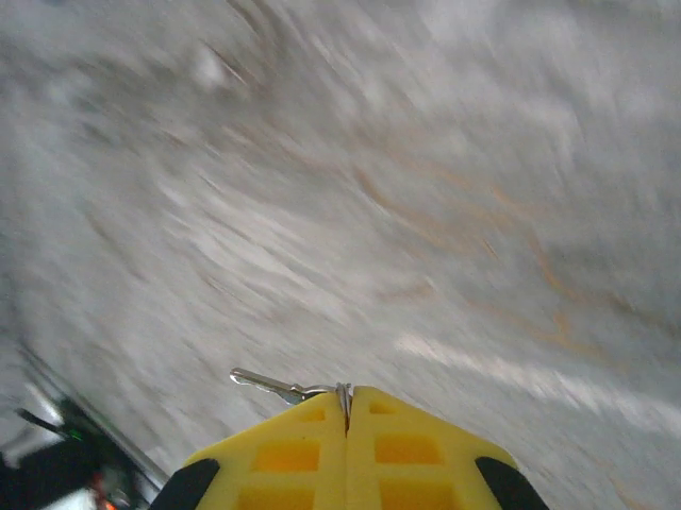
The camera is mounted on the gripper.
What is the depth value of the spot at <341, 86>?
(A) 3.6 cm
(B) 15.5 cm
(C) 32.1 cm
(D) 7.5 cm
(B) 15.5 cm

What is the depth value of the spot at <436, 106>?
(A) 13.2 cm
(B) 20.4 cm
(A) 13.2 cm

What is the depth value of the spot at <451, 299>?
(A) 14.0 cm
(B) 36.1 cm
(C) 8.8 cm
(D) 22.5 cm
(A) 14.0 cm

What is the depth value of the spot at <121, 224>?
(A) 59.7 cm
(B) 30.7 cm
(B) 30.7 cm

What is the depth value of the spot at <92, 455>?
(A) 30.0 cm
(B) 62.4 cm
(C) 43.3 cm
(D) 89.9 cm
(C) 43.3 cm

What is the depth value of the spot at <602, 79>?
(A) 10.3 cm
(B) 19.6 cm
(A) 10.3 cm

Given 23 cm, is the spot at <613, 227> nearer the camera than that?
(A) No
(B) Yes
(B) Yes

